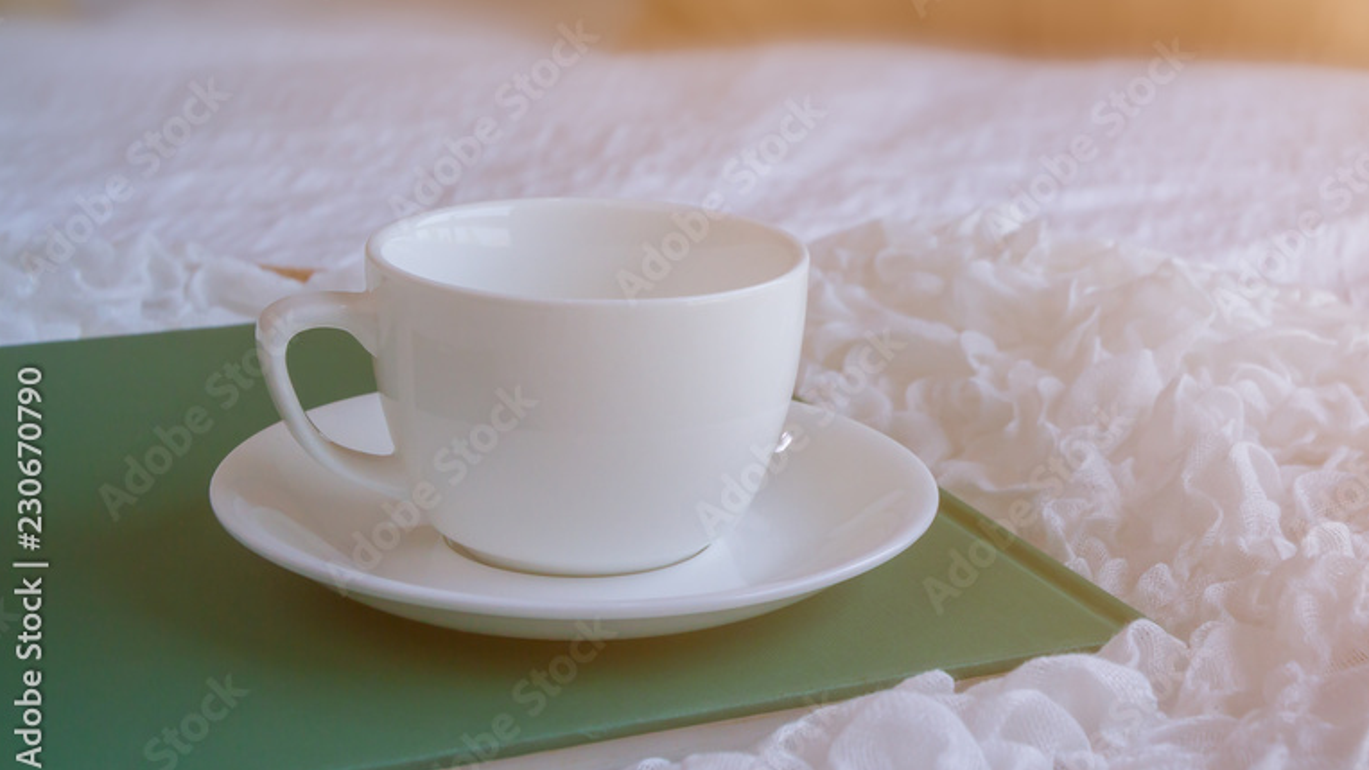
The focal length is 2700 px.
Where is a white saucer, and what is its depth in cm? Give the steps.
Position in the image: (709, 587)
Opposite edges: (235, 533), (924, 528)
Apparent span = sqrt((924 - 235)^2 + (533 - 528)^2) = 689 px
Physical span ≈ 14.3 cm
Depth = focal length * physical span / apparent span = 2700 * 14.3 / 689 = 56.0 cm
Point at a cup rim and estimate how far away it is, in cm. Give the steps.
Position in the image: (585, 300)
Opposite edges: (363, 250), (808, 261)
Apparent span = sqrt((808 - 363)^2 + (261 - 250)^2) = 445 px
Physical span ≈ 9.4 cm
Depth = focal length * physical span / apparent span = 2700 * 9.4 / 445 = 57.0 cm
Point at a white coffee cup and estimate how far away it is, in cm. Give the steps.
Position in the image: (564, 376)
Opposite edges: (268, 376), (795, 376)
Apparent span = 795 - 268 = 527 px
Physical span ≈ 10.7 cm
Depth = focal length * physical span / apparent span = 2700 * 10.7 / 527 = 54.8 cm
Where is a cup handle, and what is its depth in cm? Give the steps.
Position in the image: (284, 388)
Opposite edges: (293, 295), (375, 490)
Apparent span = sqrt((375 - 293)^2 + (490 - 295)^2) = 212 px
Physical span ≈ 4.4 cm
Depth = focal length * physical span / apparent span = 2700 * 4.4 / 212 = 56.0 cm
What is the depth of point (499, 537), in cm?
54.8
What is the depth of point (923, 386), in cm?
74.3
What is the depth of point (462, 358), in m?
0.54
